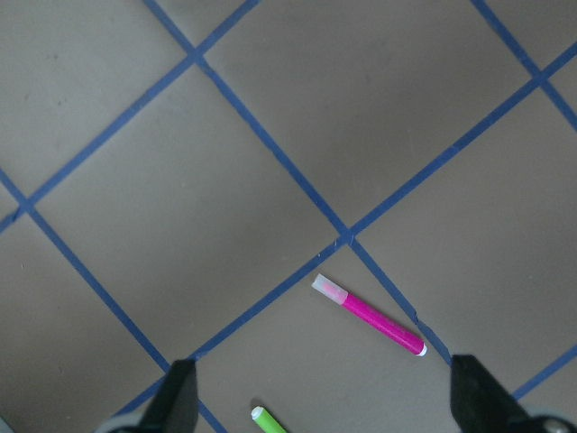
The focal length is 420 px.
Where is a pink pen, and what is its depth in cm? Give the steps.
Pixel: (323, 284)
Edge pixels: (315, 279), (425, 352)
Apparent span = √((425 − 315)² + (352 − 279)²) = 132 px
True span ≈ 13.4 cm
Depth = focal length × true span ÷ apparent span = 420 × 13.4 ÷ 132 = 42.6 cm
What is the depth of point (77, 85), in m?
0.43
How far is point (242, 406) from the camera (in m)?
0.45
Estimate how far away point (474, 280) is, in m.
0.42
